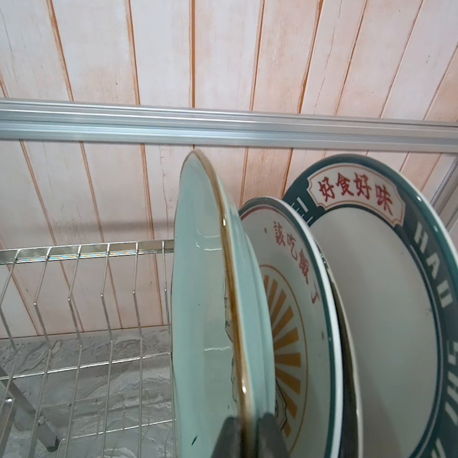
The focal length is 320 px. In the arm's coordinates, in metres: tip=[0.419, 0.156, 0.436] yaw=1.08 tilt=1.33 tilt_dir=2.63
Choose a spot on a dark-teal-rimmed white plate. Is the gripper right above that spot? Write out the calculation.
Dark-teal-rimmed white plate: at (396, 348)
Where the gripper would land: (244, 434)
Offset right in the picture ≈ 0.075 m
Offset up in the picture ≈ 0.049 m
Picture right, in the arm's axes = (cos(yaw), sin(yaw)) = (cos(1.08), sin(1.08)) = (0.471, 0.882)
Picture up, in the arm's axes = (-sin(yaw), cos(yaw)) = (-0.882, 0.471)
Move = offset right · picture right + offset up · picture up = 0.075 · (0.471, 0.882) + 0.049 · (-0.882, 0.471) = (-0.008, 0.089) m
Target = tip + move = (0.419, 0.156) + (-0.008, 0.089) = (0.411, 0.245) m
Length of the move = √((-0.008)² + 0.089²) = 0.089 m
Lined up (within 0.02 m)? 0.089 ≥ 0.02, so no
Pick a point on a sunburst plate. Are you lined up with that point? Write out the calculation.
Sunburst plate: at (293, 327)
Where the gripper would land: (244, 434)
Offset right in the picture ≈ 0.025 m
Offset up in the picture ≈ 0.057 m
Picture right, in the arm's axes = (cos(yaw), sin(yaw)) = (cos(1.08), sin(1.08)) = (0.471, 0.882)
Picture up, in the arm's axes = (-sin(yaw), cos(yaw)) = (-0.882, 0.471)
Move = offset right · picture right + offset up · picture up = 0.025 · (0.471, 0.882) + 0.057 · (-0.882, 0.471) = (-0.038, 0.049) m
Target = tip + move = (0.419, 0.156) + (-0.038, 0.049) = (0.381, 0.205) m
Length of the move = √((-0.038)² + 0.049²) = 0.062 m
Lined up (within 0.02 m)? 0.062 ≥ 0.02, so no
